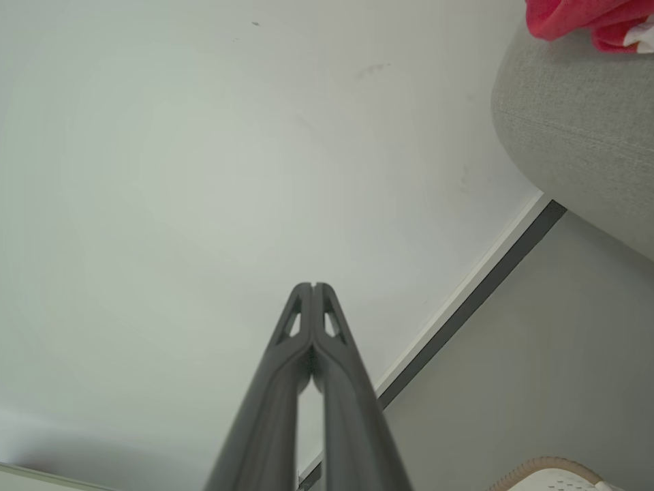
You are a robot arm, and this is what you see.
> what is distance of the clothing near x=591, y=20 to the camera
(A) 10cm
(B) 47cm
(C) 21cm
(C)
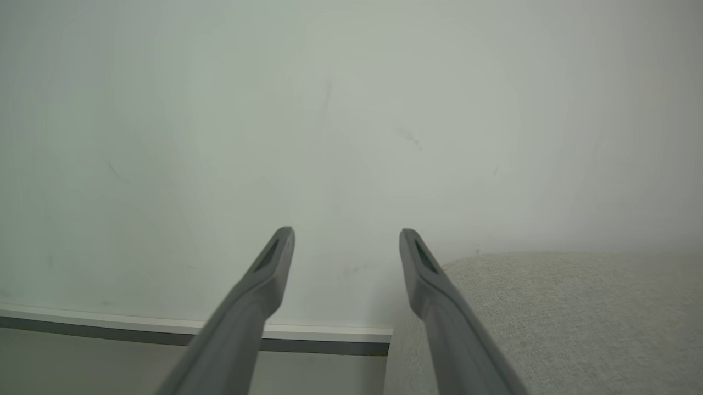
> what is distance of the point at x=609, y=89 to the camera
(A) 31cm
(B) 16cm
(A)
